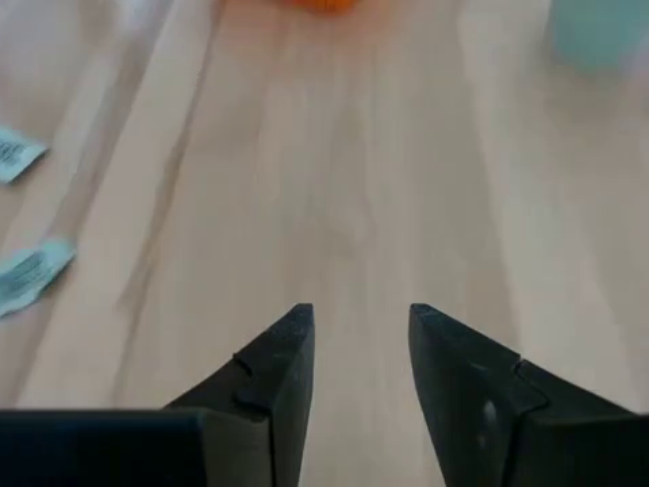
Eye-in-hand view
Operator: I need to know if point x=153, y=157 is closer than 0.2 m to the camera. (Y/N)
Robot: N
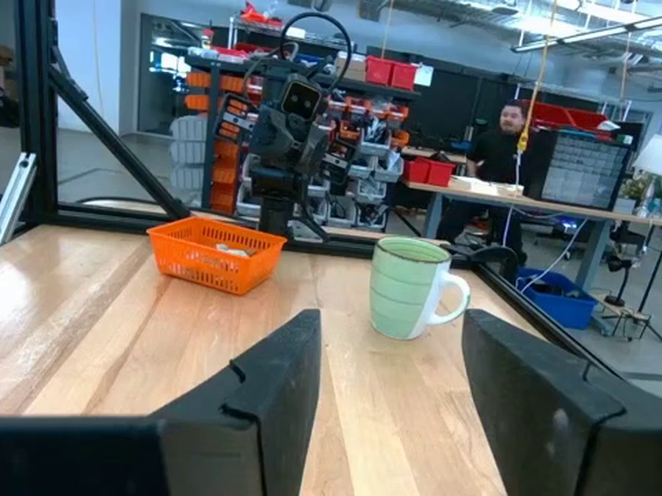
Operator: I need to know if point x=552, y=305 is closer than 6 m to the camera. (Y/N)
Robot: Y
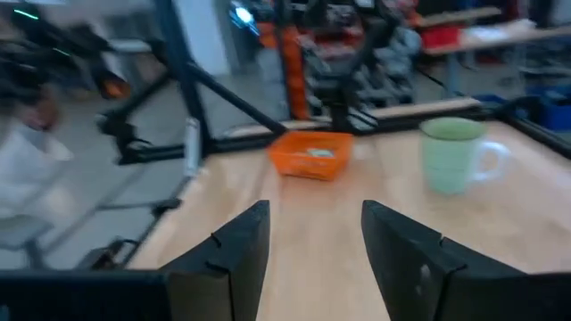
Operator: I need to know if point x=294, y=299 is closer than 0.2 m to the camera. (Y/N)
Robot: N
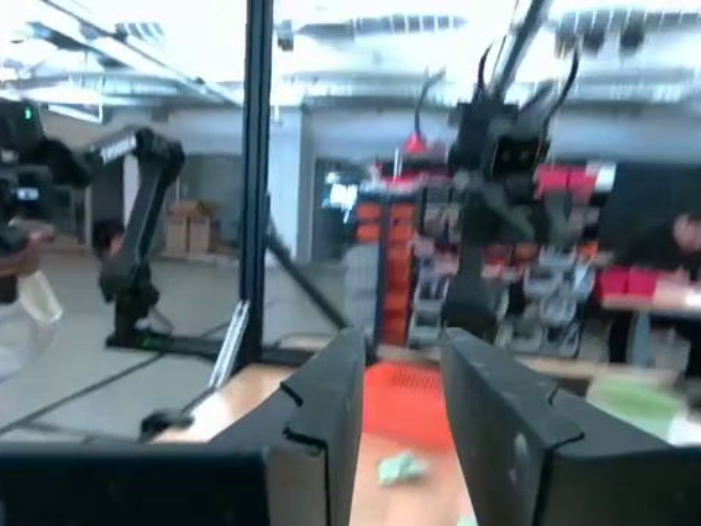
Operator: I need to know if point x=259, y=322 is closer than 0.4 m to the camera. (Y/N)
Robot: N
